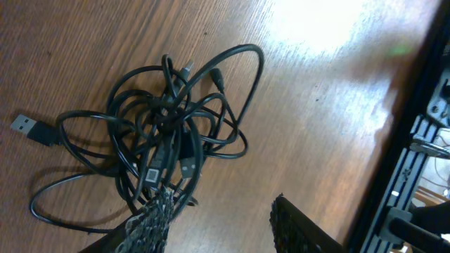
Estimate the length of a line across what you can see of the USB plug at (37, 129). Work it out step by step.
Real span ≈ 1.5 cm
Opposite edges: (33, 140), (40, 122)
Span in the image = √((40 − 33)² + (140 − 122)²) = 19 px
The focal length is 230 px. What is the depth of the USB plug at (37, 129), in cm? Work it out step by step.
Depth = focal length × real span ÷ span in the image = 230 × 1.5 ÷ 19 = 18.2 cm
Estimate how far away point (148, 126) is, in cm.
20.7
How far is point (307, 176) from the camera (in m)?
0.279
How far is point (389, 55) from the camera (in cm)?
29.4
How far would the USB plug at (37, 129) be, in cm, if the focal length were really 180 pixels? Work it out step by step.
Depth = focal length × real span ÷ span in the image = 180 × 1.5 ÷ 19 = 14.2 cm
